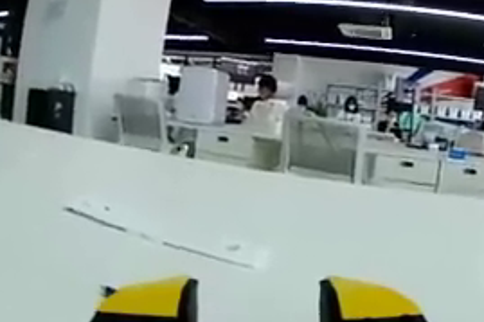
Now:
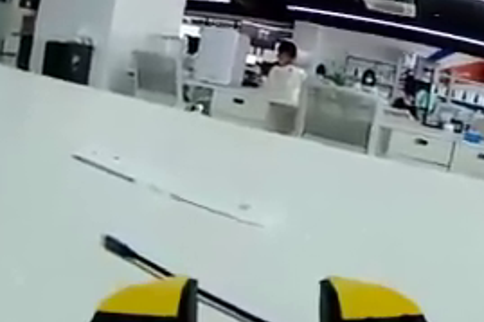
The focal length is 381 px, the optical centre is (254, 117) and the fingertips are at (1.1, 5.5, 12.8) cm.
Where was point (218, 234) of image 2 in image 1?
[210, 277]
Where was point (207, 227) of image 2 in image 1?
[199, 271]
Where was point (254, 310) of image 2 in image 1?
out of view
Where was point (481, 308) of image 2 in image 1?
out of view
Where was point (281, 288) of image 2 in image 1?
out of view
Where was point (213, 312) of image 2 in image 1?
out of view
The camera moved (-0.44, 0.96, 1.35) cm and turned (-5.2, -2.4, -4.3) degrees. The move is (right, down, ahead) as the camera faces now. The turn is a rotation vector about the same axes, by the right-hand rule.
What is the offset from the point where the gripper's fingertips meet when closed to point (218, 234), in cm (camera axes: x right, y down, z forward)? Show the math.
Same point in image 1: (210, 277)
Lens distortion: too large to triangulate
Estimated depth ~ 36.0 cm
Right of the camera ~ -3.5 cm
Down from the camera ~ 11.6 cm
From the fingertips = (right, down, depth) - fingertips = (-3.5, 11.6, 36.0) - (1.1, 5.5, 12.8) = (-4.6, 6.1, 23.2) cm
Between the fingers? no
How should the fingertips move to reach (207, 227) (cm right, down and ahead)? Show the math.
Same point in image 1: (199, 271)
Lens distortion: too large to triangulate
Estimated depth ~ 37.3 cm
Right of the camera ~ -4.7 cm
Down from the camera ~ 11.2 cm
From the fingertips = (right, down, depth) - fingertips = (-4.7, 11.2, 37.3) - (1.1, 5.5, 12.8) = (-5.8, 5.7, 24.5) cm
Between the fingers? no
